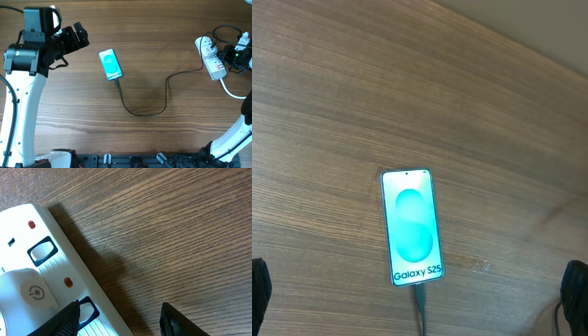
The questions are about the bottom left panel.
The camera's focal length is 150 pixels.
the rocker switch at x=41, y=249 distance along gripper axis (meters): 0.033
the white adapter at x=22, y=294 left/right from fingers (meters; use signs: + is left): 0.055
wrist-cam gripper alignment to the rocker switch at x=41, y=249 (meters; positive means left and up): [0.059, 0.026]
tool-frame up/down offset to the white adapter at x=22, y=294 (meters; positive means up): 0.014
